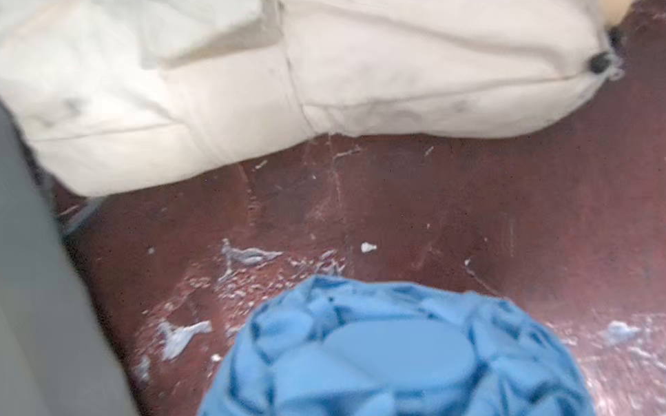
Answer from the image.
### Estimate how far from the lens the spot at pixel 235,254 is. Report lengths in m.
0.177

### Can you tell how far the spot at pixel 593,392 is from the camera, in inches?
5.7

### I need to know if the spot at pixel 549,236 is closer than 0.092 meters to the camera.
No

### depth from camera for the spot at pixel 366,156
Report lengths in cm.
15.9

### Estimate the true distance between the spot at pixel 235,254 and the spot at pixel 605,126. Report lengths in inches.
5.2

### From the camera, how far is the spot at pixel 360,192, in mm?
160

